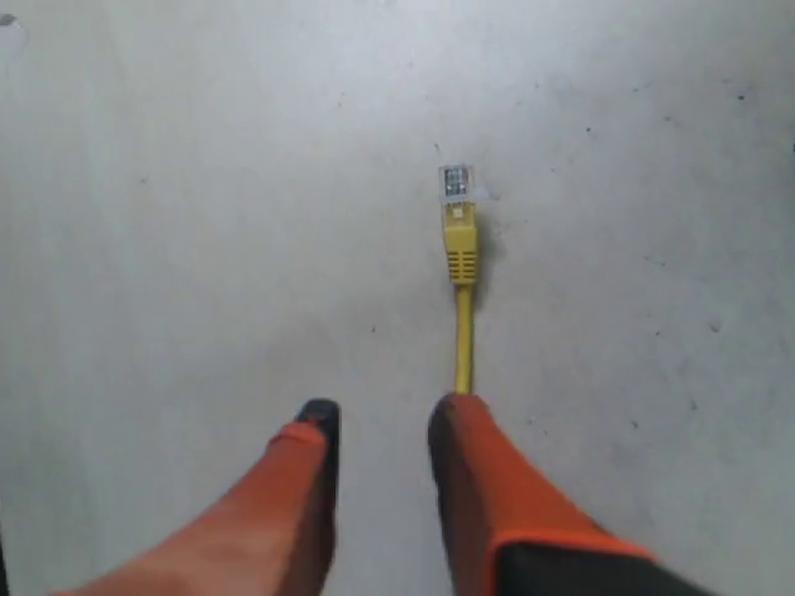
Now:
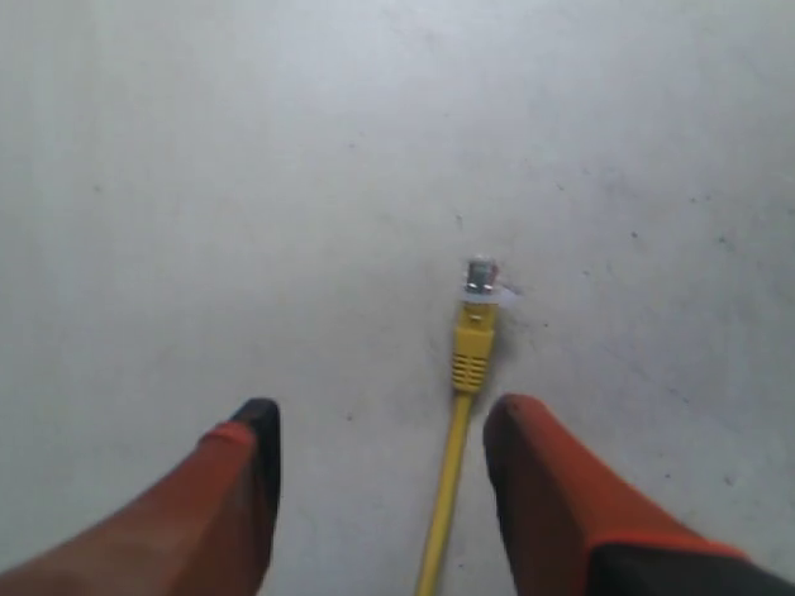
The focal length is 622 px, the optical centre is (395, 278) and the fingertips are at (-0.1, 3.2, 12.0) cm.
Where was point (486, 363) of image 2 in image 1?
[475, 256]
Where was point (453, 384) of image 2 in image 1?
[452, 279]
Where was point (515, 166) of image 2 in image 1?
[476, 92]
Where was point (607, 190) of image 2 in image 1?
[558, 97]
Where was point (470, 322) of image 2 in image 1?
[454, 220]
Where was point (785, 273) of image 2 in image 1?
[729, 136]
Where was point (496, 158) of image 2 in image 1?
[459, 89]
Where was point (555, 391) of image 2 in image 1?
[542, 275]
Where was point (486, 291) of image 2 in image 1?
[462, 191]
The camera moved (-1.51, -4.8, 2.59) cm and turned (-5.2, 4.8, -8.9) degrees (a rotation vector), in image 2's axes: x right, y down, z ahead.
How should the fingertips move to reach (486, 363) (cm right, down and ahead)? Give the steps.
Same point in image 1: (475, 256)
Lens distortion: small
Without the rotation = (475, 256) rotated by (5.2, -4.8, 8.9) degrees = (430, 208)
Disparity in y = 208 − 363 = -155 px
Pixels from centre = 208 − 278 = -70 px
Depth = (focal length × move down − pixels from centre × move ahead) ÷ disparity = (622 × (-4.8) − (-70) × 2.59) ÷ (-155) = (-2985.6 − (-181.3)) ÷ (-155) = -2804.3 ÷ (-155) = 18.1 cm
Right of the camera = (x − centre x) × depth ÷ focal length = (486 − 395) × 18.1 ÷ 622 = 2.6 cm
Down from the camera = (y − centre y) × depth ÷ focal length = (363 − 278) × 18.1 ÷ 622 = 2.5 cm
From the fingertips = (right, down, depth) − fingertips = (2.6, 2.5, 18.1) − (-0.1, 3.2, 12.0) = (2.7, -0.7, 6.1) cm
Is that point where the fingertips would close? no
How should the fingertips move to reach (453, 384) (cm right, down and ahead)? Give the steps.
Same point in image 1: (452, 279)
Lens distortion: small
Without the rotation = (452, 279) rotated by (5.2, -4.8, 8.9) degrees = (404, 227)
Disparity in y = 227 − 384 = -157 px
Pixels from centre = 227 − 278 = -51 px
Depth = (focal length × move down − pixels from centre × move ahead) ÷ disparity = (622 × (-4.8) − (-51) × 2.59) ÷ (-157) = (-2985.6 − (-132.09)) ÷ (-157) = -2853.51 ÷ (-157) = 18.2 cm
Right of the camera = (x − centre x) × depth ÷ focal length = (453 − 395) × 18.2 ÷ 622 = 1.7 cm
Down from the camera = (y − centre y) × depth ÷ focal length = (384 − 278) × 18.2 ÷ 622 = 3.1 cm
From the fingertips = (right, down, depth) − fingertips = (1.7, 3.1, 18.2) − (-0.1, 3.2, 12.0) = (1.8, -0.1, 6.2) cm
Is that point where the fingertips would close? no
